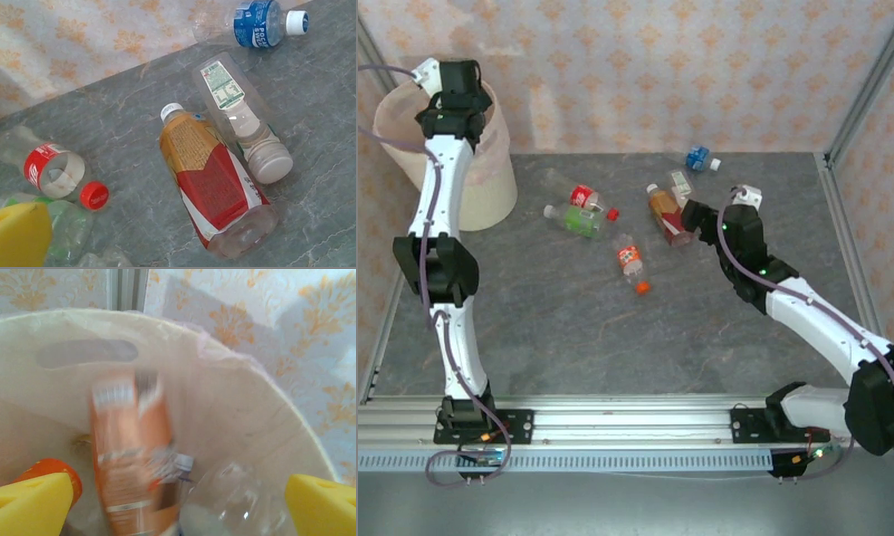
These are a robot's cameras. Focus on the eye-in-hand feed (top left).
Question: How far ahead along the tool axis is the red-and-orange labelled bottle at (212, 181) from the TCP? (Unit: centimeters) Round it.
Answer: 15 centimeters forward.

